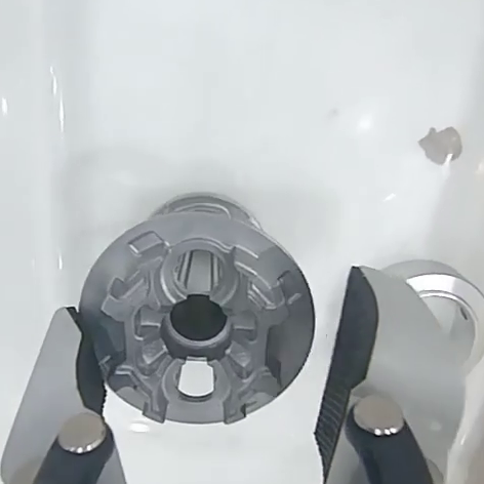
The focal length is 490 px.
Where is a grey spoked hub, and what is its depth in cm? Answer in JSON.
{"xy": [199, 338], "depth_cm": 11.6}
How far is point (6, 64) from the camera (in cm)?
14.2
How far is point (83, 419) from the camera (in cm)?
8.8
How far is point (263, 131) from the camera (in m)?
0.15
